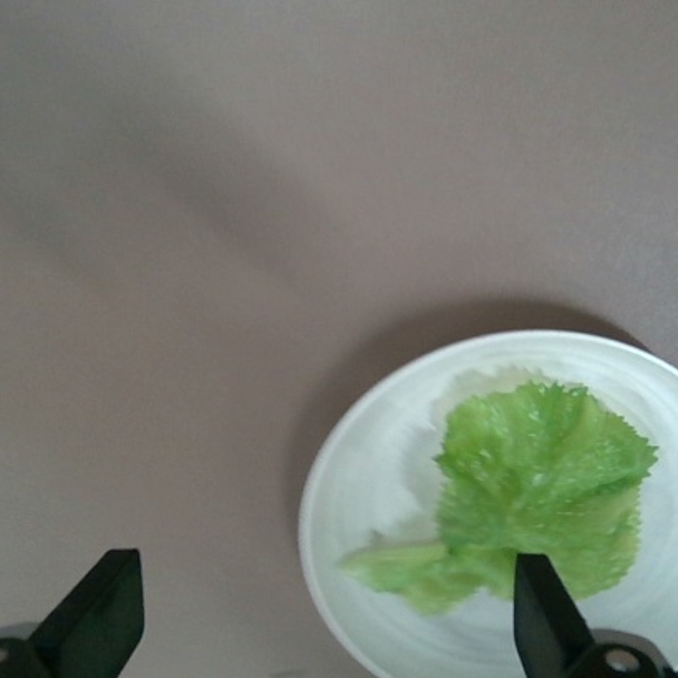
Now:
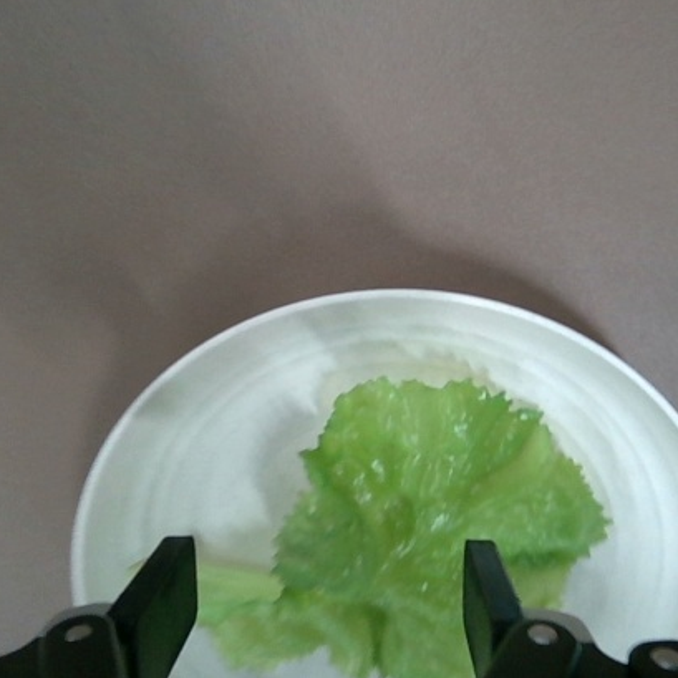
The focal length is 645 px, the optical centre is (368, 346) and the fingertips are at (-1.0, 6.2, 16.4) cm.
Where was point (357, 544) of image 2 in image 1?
[487, 508]
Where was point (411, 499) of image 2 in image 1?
[514, 469]
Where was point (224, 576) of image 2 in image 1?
[401, 554]
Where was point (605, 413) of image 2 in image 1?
[632, 377]
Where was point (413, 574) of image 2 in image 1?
[530, 518]
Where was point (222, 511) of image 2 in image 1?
[388, 510]
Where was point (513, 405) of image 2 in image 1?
[565, 388]
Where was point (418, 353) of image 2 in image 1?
[491, 372]
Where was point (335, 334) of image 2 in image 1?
[434, 375]
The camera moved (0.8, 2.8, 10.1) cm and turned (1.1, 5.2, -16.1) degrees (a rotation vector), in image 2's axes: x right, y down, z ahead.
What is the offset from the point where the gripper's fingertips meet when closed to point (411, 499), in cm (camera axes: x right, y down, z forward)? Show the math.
Match in image 1: (514, 469)
Lens distortion: small
Without the rotation = (514, 469) rotated by (-1.1, -5.2, 16.1) degrees = (414, 507)
Shift in y = 507 - 499 = 8 px, too small to triangulate
Depth ≈ 21.6 cm
Right of the camera = (x - centre x) · depth / focal length = (411 - 368) · 21.6 / 645 = 1.4 cm
Down from the camera = (y - centre y) · depth / focal length = (499 - 346) · 21.6 / 645 = 5.1 cm
Offset = (right, down, depth) - fingertips = (1.4, 5.1, 21.6) - (-1.0, 6.2, 16.4) = (2.4, -1.1, 5.2) cm
Is that point where the fingertips would close? no
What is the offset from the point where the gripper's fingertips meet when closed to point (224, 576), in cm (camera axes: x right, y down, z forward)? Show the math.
Match in image 1: (401, 554)
Lens distortion: small
Without the rotation = (401, 554) rotated by (-1.1, -5.2, 16.1) degrees = (282, 561)
Shift in x = 282 - 224 = 58 px
Pixels from centre = 282 - 368 = -86 px
Depth = (focal length · move right - pixels from centre · move ahead) / shift = (645 · 0.8 - (-86) · 10.1) / 58 = (516 - (-868.6)) / 58 = 1384.6 / 58 = 23.9 cm
Right of the camera = (x - centre x) · depth / focal length = (224 - 368) · 23.9 / 645 = -5.3 cm
Down from the camera = (y - centre y) · depth / focal length = (576 - 346) · 23.9 / 645 = 8.5 cm
Offset = (right, down, depth) - fingertips = (-5.3, 8.5, 23.9) - (-1.0, 6.2, 16.4) = (-4.3, 2.3, 7.5) cm
Is that point where the fingertips would close? no
